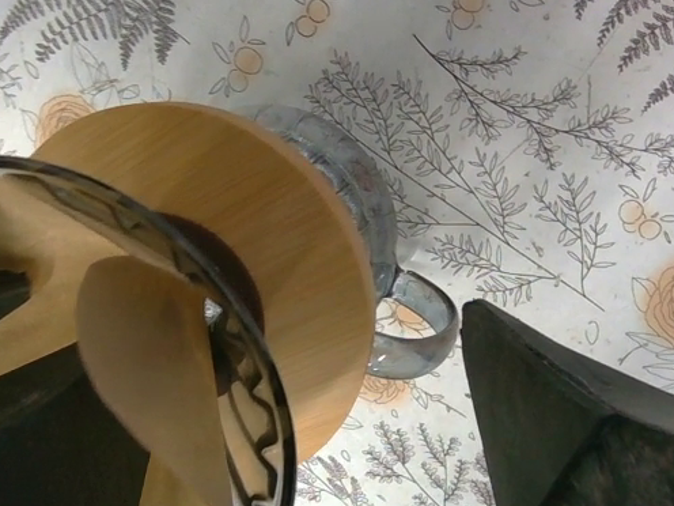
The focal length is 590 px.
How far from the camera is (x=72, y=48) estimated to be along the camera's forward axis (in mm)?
265

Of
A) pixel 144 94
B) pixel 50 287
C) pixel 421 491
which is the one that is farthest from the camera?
pixel 421 491

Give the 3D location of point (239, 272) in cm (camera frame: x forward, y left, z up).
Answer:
(15.7, 2.6, -0.5)

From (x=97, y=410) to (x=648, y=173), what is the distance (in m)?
0.22

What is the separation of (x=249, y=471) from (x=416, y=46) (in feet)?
0.59

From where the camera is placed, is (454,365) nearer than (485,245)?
No

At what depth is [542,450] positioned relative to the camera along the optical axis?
96 mm

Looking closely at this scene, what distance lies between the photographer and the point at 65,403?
0.09m

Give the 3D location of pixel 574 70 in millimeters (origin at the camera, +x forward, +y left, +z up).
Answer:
(225, -91, 70)

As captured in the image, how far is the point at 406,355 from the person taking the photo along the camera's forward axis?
18.5 cm

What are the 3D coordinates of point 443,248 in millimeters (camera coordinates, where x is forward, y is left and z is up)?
(258, -46, 2)

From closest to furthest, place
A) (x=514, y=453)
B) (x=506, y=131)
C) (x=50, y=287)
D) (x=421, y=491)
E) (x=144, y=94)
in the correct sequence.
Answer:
(x=514, y=453) → (x=50, y=287) → (x=506, y=131) → (x=144, y=94) → (x=421, y=491)

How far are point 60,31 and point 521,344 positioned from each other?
254 millimetres

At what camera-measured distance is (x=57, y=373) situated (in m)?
0.09

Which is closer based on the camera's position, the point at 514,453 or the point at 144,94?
the point at 514,453

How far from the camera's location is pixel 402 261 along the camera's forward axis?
264 millimetres

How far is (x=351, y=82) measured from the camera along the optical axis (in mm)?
244

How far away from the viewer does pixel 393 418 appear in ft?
0.95

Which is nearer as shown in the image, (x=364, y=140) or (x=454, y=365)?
(x=364, y=140)

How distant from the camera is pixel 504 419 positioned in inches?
4.56

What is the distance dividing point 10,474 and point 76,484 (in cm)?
2.1

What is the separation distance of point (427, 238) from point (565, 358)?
157 mm

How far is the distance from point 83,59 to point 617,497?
273mm
